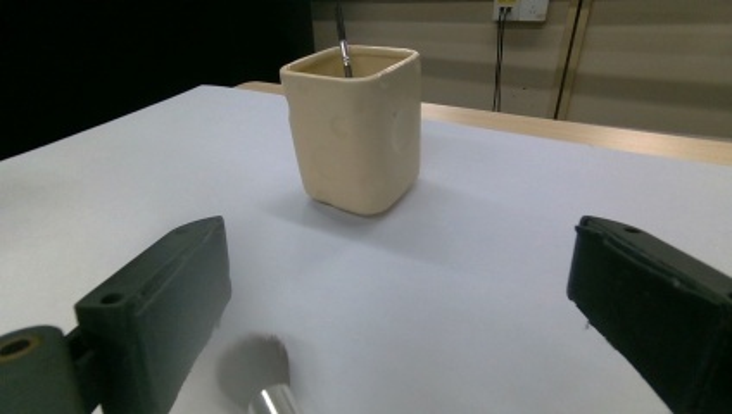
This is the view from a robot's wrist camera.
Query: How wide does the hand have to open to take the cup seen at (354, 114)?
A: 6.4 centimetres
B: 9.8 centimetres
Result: B
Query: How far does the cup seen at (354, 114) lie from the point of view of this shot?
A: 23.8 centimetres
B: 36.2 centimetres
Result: A
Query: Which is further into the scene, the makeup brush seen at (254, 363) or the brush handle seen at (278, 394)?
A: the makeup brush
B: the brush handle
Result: A
